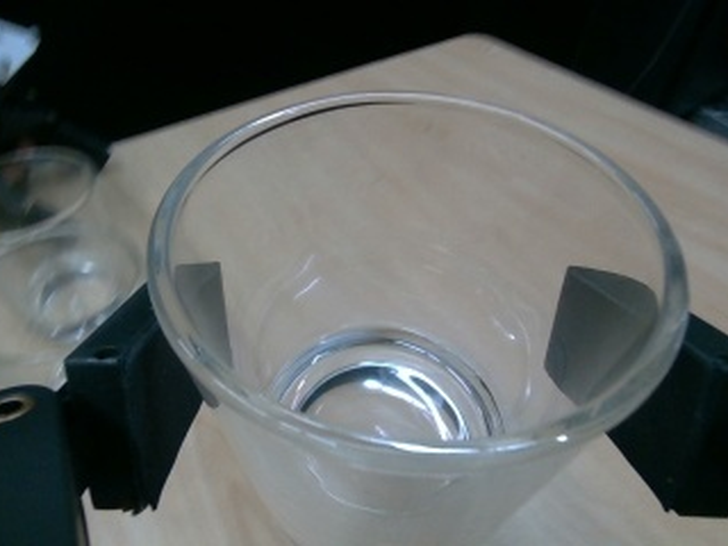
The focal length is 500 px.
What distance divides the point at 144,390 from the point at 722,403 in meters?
0.08

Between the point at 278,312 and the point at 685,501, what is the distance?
0.09 metres

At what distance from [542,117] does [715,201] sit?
0.16 metres

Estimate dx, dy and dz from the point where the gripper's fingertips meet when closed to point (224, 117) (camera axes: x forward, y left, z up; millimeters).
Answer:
(338, 133, 151)

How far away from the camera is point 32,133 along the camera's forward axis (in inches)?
12.78

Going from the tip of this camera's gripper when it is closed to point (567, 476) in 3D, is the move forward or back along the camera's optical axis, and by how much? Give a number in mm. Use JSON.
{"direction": "forward", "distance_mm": 117}

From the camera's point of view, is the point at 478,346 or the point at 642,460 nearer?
the point at 642,460

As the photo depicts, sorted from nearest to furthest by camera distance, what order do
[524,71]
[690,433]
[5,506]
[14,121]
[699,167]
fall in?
[5,506] → [690,433] → [14,121] → [699,167] → [524,71]

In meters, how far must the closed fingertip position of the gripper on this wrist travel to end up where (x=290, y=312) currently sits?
0.03

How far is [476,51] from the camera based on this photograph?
566 millimetres

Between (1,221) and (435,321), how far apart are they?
251mm

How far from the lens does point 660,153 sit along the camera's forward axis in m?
0.43

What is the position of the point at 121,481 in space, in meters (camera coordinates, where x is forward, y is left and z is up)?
(0.070, 0.035, -0.030)

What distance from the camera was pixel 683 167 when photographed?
1.352 ft

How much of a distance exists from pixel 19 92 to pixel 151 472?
361 mm

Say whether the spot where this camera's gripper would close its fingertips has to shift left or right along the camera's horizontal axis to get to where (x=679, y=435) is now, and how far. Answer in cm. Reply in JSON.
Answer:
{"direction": "right", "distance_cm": 4.3}

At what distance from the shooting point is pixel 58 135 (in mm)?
342

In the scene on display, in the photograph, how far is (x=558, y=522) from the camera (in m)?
0.22

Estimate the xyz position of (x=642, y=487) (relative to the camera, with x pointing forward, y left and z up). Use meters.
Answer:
(0.228, -0.125, -0.097)

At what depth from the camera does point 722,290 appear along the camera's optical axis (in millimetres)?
316

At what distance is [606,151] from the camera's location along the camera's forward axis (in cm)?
42.5

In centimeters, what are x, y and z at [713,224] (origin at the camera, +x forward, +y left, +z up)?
(36.2, -24.7, 3.5)

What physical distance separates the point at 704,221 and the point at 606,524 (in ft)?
0.81

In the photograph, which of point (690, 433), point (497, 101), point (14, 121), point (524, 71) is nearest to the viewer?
point (690, 433)

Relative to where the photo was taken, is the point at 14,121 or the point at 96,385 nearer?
the point at 96,385

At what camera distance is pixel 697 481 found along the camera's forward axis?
0.241ft

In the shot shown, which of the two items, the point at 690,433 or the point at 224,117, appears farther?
the point at 224,117
